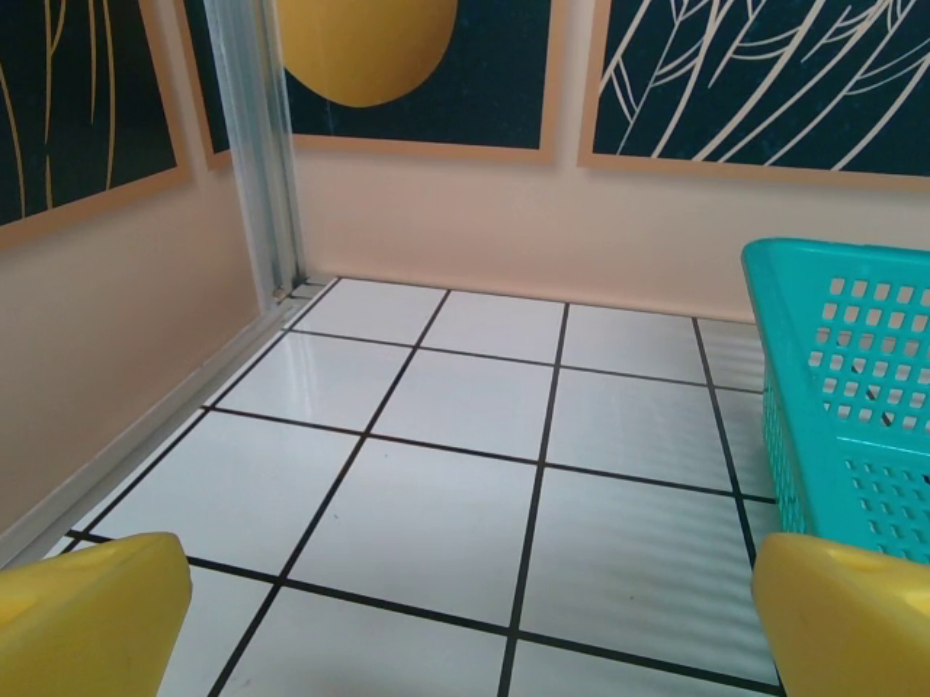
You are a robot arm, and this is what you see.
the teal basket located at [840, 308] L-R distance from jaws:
Right: 199 mm.
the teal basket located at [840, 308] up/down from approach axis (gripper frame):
Down: 42 mm.
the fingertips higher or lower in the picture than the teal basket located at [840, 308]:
Lower.
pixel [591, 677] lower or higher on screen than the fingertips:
Lower.
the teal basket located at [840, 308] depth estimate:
303 mm.
